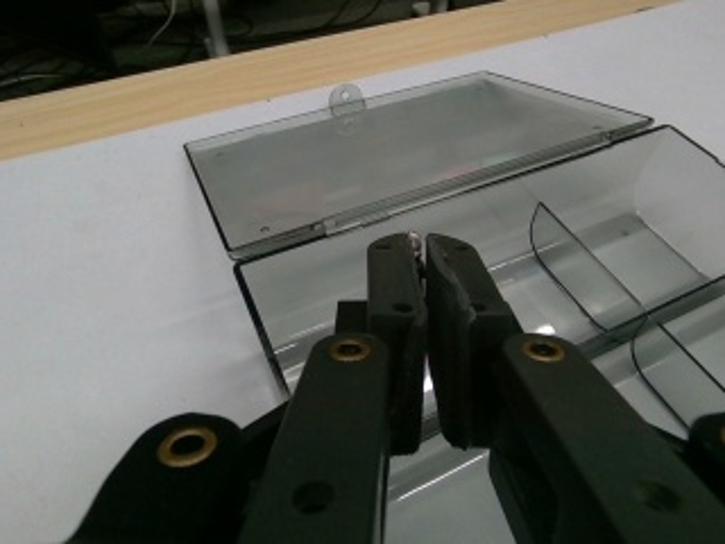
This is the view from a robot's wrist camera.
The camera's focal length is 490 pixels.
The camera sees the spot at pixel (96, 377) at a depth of 17.5 centimeters.
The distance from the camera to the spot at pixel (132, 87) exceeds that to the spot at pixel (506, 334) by 25.2 centimeters.
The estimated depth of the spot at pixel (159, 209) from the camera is 22.9 centimeters.
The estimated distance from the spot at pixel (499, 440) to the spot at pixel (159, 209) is 19.8 centimeters.
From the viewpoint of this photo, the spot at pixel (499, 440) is 7.9 centimeters away.
